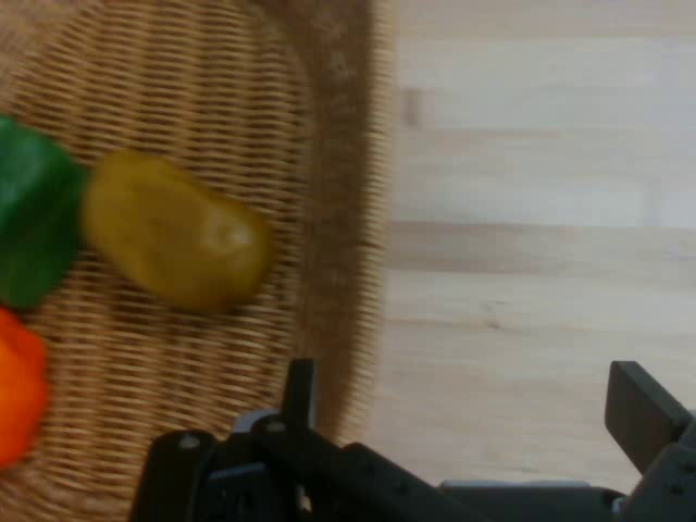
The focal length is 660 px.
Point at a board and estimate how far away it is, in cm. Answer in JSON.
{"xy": [533, 218], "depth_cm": 31.1}
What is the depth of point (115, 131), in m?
0.34
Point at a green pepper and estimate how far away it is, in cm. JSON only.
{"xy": [33, 213], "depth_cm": 29.3}
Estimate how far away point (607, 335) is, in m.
0.30
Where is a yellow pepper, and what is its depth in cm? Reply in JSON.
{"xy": [174, 232], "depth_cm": 27.7}
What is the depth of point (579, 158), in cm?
31.4
